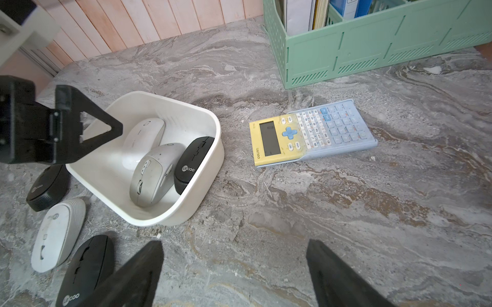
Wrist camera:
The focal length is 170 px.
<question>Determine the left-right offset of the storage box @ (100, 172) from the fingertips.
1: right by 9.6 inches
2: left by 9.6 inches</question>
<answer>2</answer>
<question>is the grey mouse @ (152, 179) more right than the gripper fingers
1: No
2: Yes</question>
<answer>1</answer>
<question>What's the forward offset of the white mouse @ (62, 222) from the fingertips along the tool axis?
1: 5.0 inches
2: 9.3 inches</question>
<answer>1</answer>
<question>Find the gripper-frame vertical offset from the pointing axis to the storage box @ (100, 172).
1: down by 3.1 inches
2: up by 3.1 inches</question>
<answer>1</answer>
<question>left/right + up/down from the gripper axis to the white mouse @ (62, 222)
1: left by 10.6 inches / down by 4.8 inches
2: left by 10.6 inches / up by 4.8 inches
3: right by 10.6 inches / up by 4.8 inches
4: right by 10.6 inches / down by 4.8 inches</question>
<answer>1</answer>
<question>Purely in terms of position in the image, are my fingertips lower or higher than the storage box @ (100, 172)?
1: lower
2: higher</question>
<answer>1</answer>
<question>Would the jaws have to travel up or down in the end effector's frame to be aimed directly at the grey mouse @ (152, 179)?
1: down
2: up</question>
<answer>1</answer>
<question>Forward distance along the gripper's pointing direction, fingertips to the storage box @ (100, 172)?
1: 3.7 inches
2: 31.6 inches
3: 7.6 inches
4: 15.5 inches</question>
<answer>3</answer>
